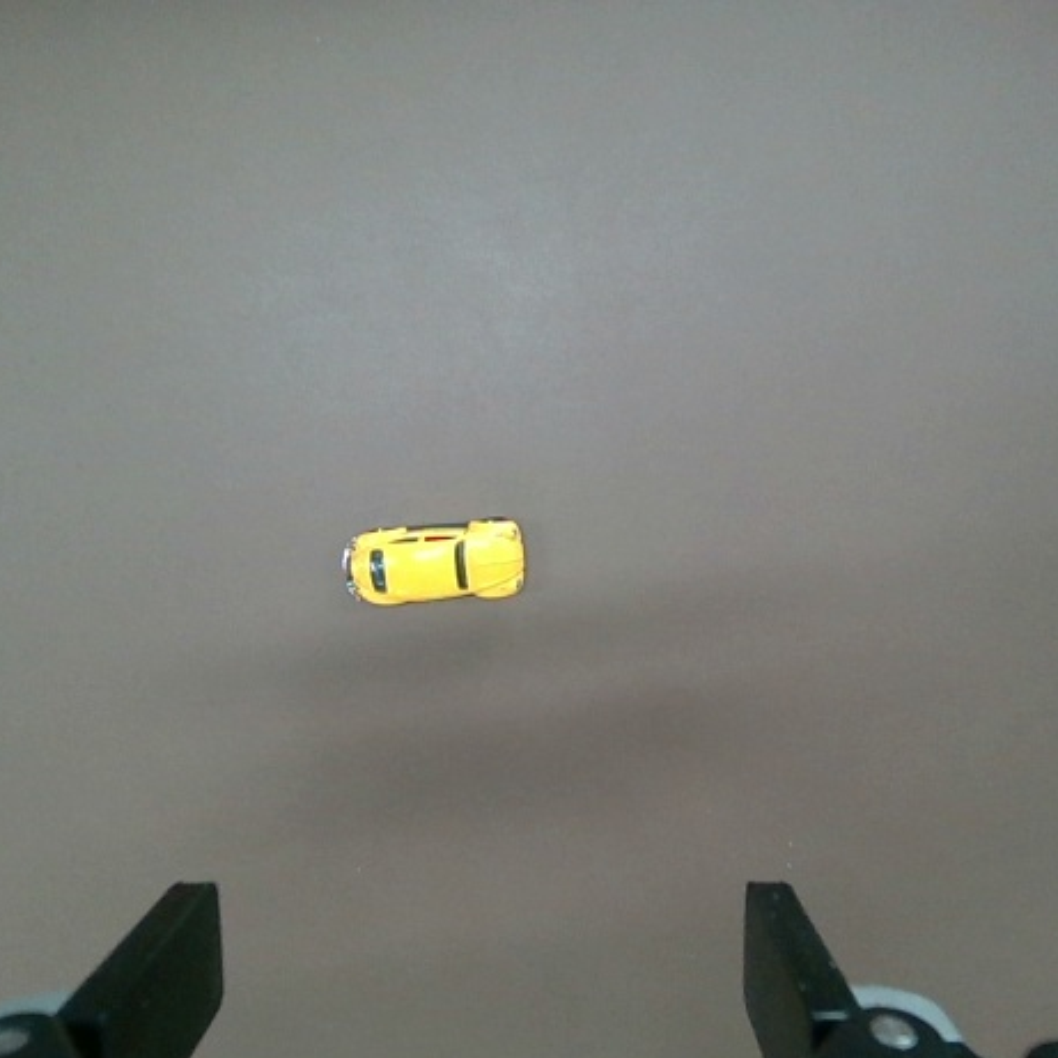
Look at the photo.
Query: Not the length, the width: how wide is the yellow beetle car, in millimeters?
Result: ~46 millimeters
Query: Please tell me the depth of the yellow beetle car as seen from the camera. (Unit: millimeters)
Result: ~531 millimeters
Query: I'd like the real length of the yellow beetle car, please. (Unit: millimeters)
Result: ~112 millimeters
